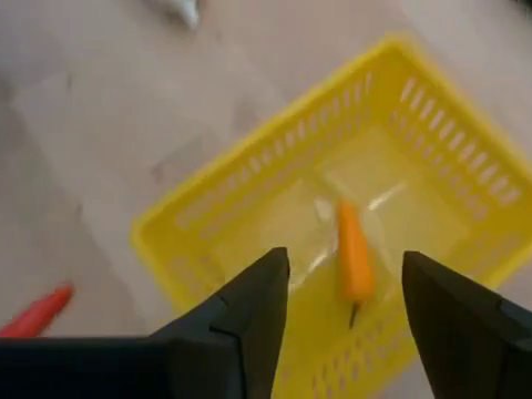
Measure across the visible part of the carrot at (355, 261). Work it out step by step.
Real size ≈ 1.6 cm
Opposite edges: (339, 263), (370, 261)
Apparent size = √((370 - 339)² + (263 - 261)²) = 31 px
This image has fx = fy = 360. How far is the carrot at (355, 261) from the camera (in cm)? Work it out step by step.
Depth = focal length × real size / apparent size = 360 × 1.6 / 31 = 18.6 cm
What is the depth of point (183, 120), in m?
0.221
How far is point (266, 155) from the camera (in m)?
0.170
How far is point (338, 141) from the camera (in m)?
0.202
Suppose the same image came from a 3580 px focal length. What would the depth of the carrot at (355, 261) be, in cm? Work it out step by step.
Depth = focal length × real size / apparent size = 3580 × 1.6 / 31 = 184.8 cm
